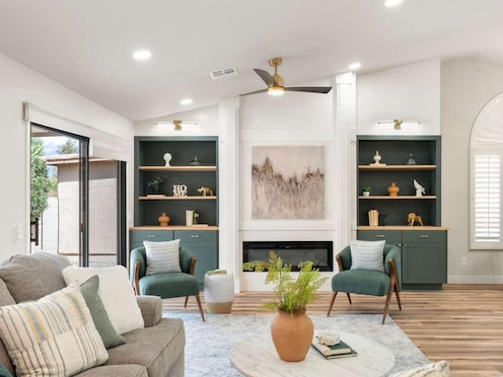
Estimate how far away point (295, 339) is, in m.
2.379
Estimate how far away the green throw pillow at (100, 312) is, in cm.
237.5
